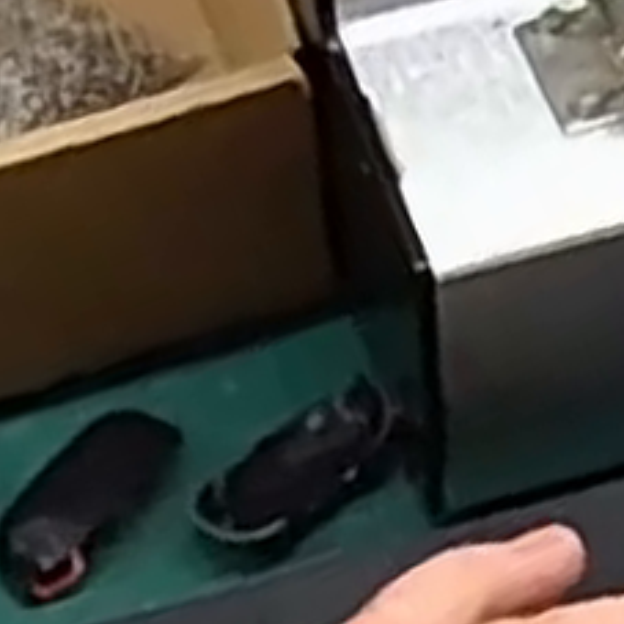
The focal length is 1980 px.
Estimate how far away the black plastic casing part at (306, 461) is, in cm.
37.3
